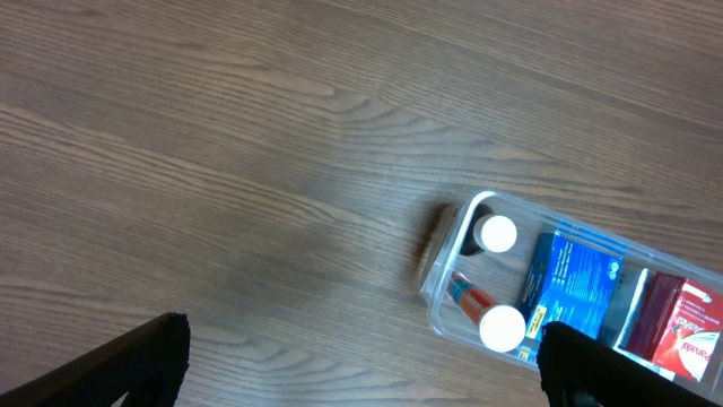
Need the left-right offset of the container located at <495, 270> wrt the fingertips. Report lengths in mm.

148 mm to the right, approximately.

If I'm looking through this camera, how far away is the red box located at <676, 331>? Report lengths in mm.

Roughly 343 mm.

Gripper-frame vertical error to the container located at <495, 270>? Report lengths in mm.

Move 175 mm down.

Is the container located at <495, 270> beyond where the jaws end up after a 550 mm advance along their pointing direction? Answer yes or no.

no

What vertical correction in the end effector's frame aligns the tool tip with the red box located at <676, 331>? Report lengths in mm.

Shift 187 mm down.

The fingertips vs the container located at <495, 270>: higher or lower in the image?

In the image, the fingertips appear lower than the container located at <495, 270>.

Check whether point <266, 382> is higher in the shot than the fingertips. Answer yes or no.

No.

